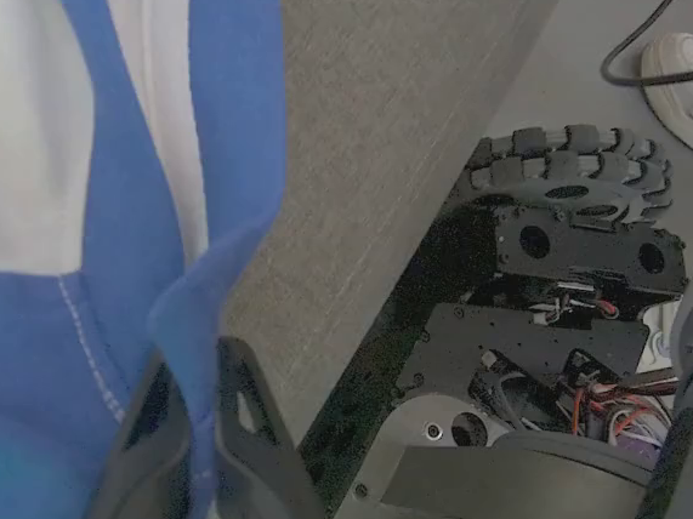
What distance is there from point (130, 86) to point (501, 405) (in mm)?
304

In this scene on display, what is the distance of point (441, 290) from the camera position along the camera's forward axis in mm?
407

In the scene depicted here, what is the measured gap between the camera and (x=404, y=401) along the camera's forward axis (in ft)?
1.14

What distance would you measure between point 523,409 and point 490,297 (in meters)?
0.08

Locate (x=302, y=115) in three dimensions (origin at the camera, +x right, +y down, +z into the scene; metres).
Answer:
(-0.013, -0.041, 0.173)

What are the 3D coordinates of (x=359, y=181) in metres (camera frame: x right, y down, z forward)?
(0.003, -0.024, 0.192)

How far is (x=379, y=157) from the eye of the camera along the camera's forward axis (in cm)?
19.8

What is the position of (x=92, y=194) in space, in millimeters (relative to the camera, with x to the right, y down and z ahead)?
(-53, -14, 118)

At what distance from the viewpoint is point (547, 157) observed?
430mm

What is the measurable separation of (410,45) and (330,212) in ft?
0.22

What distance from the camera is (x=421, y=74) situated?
8.36 inches

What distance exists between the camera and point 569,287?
414 millimetres

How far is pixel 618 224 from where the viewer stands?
0.45 meters

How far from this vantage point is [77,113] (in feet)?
0.39

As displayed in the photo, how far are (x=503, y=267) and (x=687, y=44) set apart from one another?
467 millimetres

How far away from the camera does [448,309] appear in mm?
392
